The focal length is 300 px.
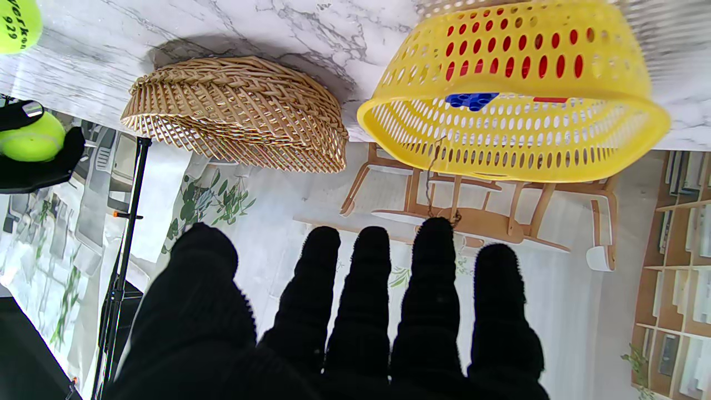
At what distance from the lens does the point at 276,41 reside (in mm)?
257

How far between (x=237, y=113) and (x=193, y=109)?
1.69 inches

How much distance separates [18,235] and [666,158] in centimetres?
343.6

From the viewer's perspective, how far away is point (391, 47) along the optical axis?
0.233 metres

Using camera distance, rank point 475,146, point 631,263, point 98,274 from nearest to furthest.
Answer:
1. point 475,146
2. point 631,263
3. point 98,274

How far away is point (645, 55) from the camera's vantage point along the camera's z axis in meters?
0.186

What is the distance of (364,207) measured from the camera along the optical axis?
770mm

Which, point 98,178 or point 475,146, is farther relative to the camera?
point 98,178

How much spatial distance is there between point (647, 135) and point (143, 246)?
147.3 cm

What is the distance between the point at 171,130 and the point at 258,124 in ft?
0.894

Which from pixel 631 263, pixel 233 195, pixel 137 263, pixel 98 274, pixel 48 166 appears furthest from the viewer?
pixel 98 274

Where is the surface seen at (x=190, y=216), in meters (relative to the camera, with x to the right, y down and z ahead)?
(-0.550, 0.016, 1.052)

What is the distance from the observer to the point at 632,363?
553mm

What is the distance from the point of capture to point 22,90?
61.0cm

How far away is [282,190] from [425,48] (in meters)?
0.759

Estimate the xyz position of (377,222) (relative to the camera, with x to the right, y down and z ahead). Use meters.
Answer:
(0.070, 0.025, 0.745)

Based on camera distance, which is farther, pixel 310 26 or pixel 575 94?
pixel 310 26

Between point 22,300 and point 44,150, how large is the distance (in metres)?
2.421

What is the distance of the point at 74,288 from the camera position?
59.10 inches

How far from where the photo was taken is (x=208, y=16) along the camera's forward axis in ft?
0.787

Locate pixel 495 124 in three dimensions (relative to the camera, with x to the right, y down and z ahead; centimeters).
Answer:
(13.2, -7.9, 27.4)

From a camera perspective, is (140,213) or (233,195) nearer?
(233,195)

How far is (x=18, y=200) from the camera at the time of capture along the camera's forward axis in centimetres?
231.0
